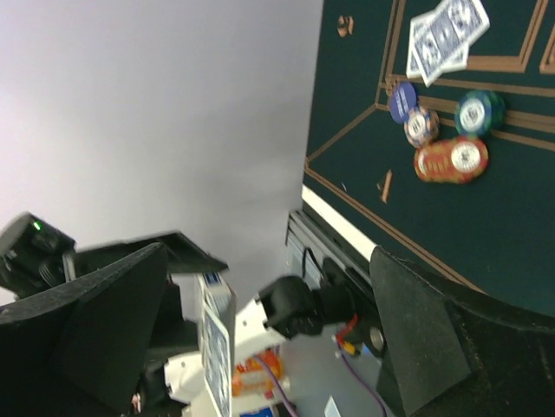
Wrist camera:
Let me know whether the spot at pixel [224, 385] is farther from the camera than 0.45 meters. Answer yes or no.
No.
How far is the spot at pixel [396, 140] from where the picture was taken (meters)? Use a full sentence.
The spot at pixel [396, 140] has a depth from the camera of 0.445 meters.
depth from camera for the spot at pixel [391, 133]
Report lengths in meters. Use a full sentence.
Looking through the camera, the spot at pixel [391, 133] is about 0.454 meters away.
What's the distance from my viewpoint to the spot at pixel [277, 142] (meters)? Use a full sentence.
In this image, the depth of the spot at pixel [277, 142] is roughly 0.720 meters.
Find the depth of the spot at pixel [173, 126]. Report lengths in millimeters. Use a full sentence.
The spot at pixel [173, 126] has a depth from the camera of 644 millimeters.
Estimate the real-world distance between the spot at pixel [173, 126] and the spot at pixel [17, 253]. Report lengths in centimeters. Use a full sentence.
The direct distance between the spot at pixel [173, 126] and the spot at pixel [17, 253] works out to 38.9 centimeters.
